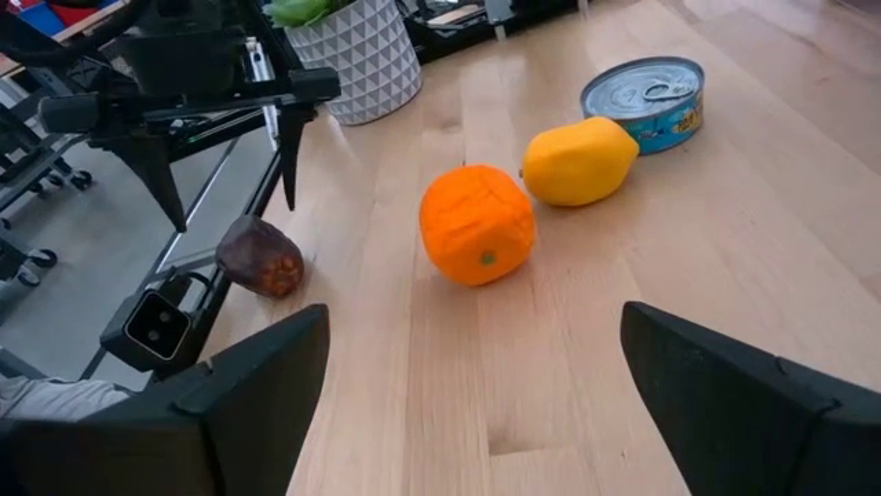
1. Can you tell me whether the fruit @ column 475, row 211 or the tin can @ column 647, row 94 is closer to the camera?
fruit
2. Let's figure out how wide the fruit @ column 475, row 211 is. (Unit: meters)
0.068
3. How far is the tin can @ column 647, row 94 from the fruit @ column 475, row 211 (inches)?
7.0
